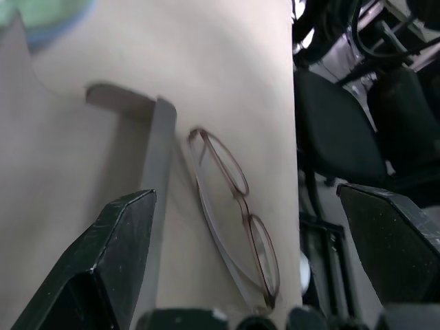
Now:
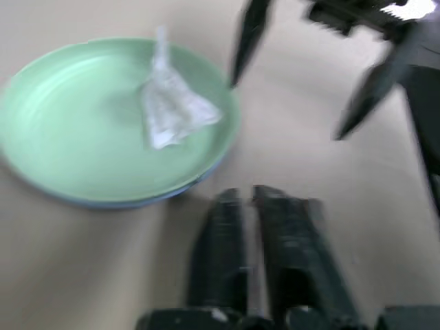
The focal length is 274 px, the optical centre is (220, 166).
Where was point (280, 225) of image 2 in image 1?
on the gripper
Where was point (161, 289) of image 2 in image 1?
out of view
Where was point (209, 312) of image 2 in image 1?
on the gripper
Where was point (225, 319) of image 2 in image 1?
on the gripper
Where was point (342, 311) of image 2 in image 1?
on the gripper
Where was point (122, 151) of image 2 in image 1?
out of view
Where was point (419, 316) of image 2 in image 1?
on the gripper
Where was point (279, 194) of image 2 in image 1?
on the gripper
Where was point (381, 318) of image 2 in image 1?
on the gripper
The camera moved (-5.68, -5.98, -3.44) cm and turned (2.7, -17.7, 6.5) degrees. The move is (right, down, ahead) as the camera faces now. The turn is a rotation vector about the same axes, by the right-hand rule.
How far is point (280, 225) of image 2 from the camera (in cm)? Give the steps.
In image 1: it moves with the camera, so can't triangulate
Depth ≈ 7.2 cm
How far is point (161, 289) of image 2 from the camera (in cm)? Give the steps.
In image 1: out of view, so can't triangulate
Depth ≈ 16.6 cm
